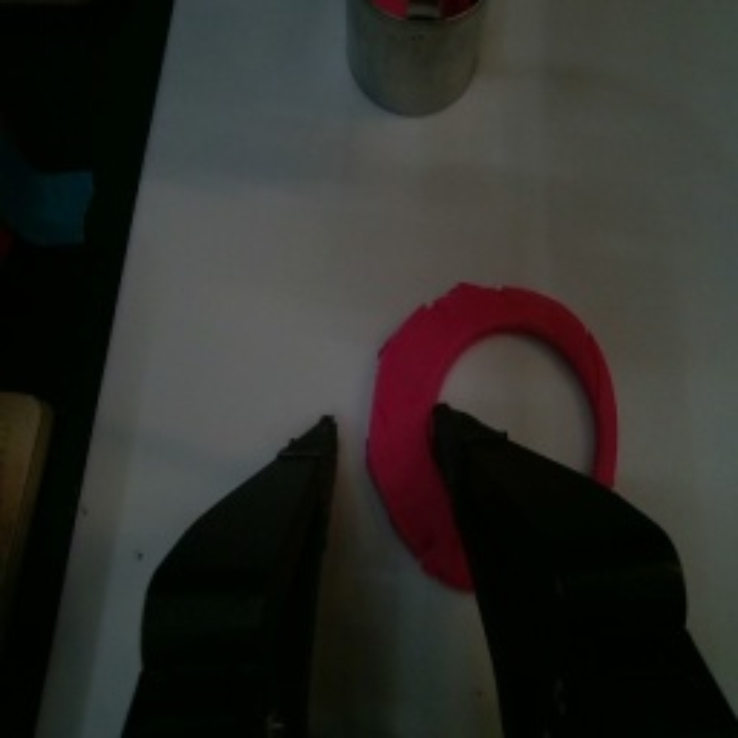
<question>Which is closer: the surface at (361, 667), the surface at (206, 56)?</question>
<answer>surface at (361, 667)</answer>
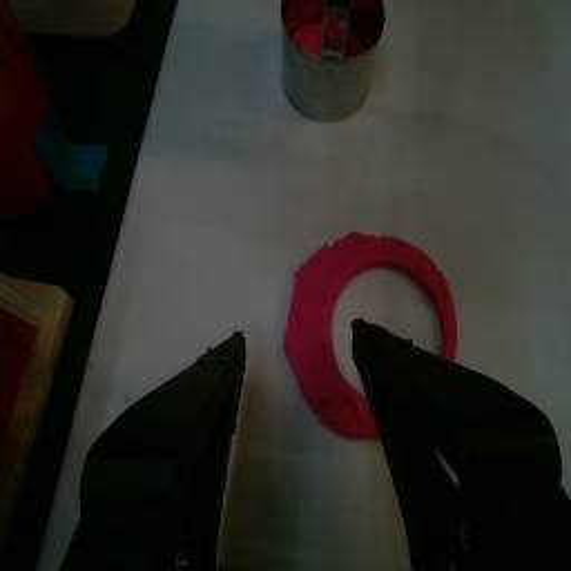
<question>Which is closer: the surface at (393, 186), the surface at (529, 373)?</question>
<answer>surface at (529, 373)</answer>
